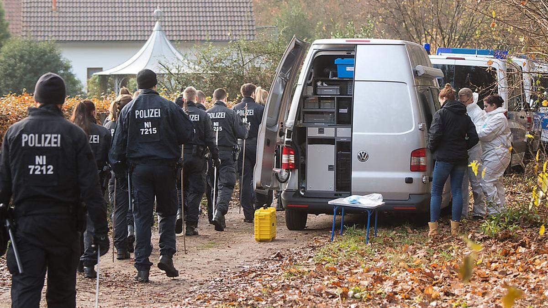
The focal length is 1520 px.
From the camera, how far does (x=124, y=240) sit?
17.6 m

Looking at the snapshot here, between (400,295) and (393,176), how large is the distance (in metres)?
7.01

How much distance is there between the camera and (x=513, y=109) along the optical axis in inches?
1087

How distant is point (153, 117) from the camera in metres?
15.0

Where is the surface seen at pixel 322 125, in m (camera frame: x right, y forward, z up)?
(0.64, 20.12, 0.37)

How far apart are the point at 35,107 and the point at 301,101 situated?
917 centimetres

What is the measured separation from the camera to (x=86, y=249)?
1584cm

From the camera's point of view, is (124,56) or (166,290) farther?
(124,56)

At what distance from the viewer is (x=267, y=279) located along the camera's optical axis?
14.7m

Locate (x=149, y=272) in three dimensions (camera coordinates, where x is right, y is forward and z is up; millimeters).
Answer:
(-1263, 15375, -1201)

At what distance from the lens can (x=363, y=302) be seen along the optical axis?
39.6ft

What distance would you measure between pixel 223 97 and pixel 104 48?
5710cm

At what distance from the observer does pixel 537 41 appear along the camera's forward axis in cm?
1962

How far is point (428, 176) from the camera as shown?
19.5 metres

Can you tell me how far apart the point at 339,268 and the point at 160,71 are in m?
27.9

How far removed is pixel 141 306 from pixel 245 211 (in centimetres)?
1063

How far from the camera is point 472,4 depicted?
2578 cm

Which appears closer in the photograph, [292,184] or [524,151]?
[292,184]

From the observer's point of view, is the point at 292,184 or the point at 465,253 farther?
the point at 292,184

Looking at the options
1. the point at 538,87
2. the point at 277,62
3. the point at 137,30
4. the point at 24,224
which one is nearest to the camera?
the point at 24,224

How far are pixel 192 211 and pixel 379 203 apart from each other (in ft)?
12.5

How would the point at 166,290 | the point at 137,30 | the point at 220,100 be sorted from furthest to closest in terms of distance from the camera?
1. the point at 137,30
2. the point at 220,100
3. the point at 166,290

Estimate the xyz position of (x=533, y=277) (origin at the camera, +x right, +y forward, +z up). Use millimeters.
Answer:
(2213, 12961, -1055)
